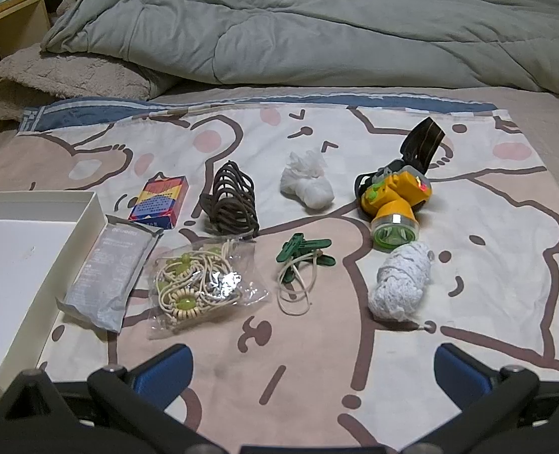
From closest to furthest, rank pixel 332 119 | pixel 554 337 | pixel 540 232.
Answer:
pixel 554 337 → pixel 540 232 → pixel 332 119

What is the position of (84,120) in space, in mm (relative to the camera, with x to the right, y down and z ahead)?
(-388, -214, 649)

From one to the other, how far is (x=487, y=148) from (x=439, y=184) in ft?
0.453

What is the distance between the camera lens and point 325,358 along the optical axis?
289mm

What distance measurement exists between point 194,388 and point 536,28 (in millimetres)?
964

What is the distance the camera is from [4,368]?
24.6cm

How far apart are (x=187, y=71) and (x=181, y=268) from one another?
0.540 meters

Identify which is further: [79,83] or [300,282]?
[79,83]

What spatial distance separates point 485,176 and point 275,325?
0.352m

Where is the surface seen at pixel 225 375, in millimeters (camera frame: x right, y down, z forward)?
(-46, 120, 286)

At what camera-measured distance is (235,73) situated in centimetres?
72.8

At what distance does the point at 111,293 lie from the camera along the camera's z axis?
1.128 ft

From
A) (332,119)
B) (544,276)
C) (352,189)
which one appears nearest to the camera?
(544,276)

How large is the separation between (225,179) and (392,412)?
0.279 metres

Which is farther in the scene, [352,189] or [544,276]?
[352,189]

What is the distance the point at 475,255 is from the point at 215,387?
0.937 feet

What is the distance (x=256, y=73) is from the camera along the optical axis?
0.721 meters

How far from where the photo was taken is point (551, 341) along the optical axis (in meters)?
0.263

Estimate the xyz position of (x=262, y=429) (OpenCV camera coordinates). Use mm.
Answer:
(-15, 150, 250)

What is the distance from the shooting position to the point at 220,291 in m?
0.324

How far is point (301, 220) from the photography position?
41.8cm

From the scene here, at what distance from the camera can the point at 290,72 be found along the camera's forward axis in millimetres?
709

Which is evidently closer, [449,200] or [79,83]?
[449,200]
